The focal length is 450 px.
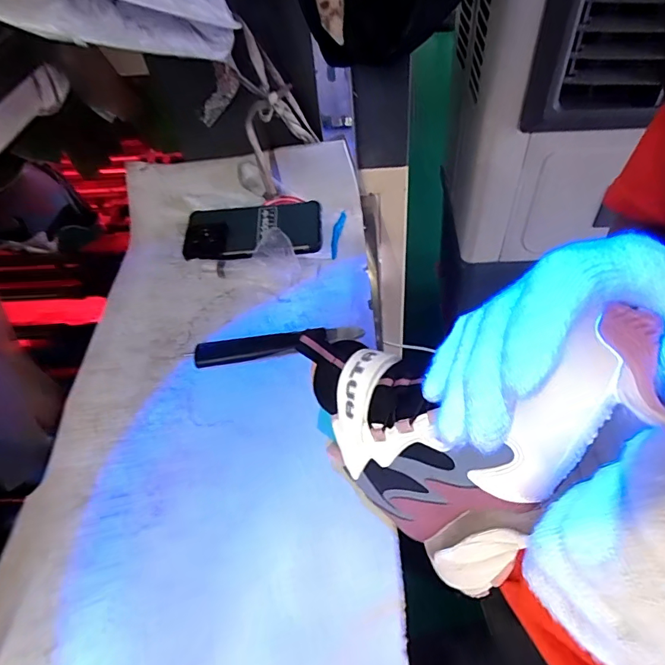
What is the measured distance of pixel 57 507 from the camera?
0.387 metres

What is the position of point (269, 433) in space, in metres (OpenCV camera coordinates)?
(-0.055, 0.090, 0.416)

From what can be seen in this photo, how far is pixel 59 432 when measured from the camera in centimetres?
43.2

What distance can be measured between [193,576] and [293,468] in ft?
0.346

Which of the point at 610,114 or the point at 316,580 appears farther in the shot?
the point at 610,114

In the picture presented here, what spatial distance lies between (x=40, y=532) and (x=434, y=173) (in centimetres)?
69.8

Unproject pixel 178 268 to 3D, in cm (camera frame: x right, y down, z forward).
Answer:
(-17.8, -7.6, 54.6)

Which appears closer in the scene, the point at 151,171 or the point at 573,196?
the point at 151,171

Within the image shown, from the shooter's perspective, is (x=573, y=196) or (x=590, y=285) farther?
(x=573, y=196)

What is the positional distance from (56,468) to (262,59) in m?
0.421

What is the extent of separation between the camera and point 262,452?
407mm

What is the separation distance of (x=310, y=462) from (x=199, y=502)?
3.72 inches

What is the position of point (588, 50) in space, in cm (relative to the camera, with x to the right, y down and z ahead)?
(33.5, -36.9, 55.5)

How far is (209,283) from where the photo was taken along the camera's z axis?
52.9 centimetres

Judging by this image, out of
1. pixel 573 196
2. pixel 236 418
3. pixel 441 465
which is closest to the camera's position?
pixel 441 465

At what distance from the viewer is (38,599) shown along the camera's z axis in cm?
34.8

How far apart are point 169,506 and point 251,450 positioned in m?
0.076

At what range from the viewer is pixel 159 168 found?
1.953 ft

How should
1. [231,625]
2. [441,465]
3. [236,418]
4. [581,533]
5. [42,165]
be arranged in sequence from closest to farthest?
[581,533] → [441,465] → [231,625] → [236,418] → [42,165]

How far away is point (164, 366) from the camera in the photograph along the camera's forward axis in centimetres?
47.0

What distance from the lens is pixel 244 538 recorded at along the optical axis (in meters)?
0.365

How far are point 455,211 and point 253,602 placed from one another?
68.6cm

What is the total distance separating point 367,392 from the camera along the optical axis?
275 millimetres
